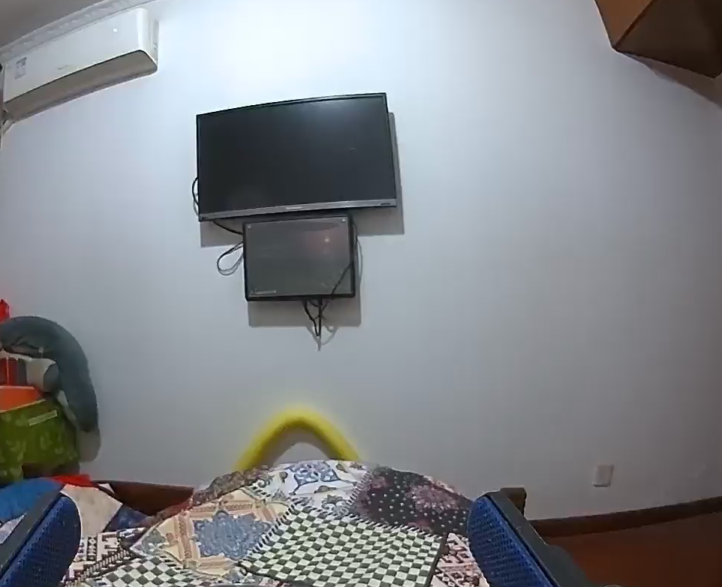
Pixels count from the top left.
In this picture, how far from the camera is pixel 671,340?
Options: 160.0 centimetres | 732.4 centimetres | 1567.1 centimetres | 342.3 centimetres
160.0 centimetres
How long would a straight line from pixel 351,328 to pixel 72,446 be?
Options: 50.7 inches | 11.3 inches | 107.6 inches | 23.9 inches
50.7 inches
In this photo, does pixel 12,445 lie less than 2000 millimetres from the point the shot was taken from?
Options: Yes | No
Yes
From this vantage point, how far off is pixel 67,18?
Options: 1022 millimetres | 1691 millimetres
1691 millimetres
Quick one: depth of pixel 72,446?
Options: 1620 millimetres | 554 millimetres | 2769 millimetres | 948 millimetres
1620 millimetres
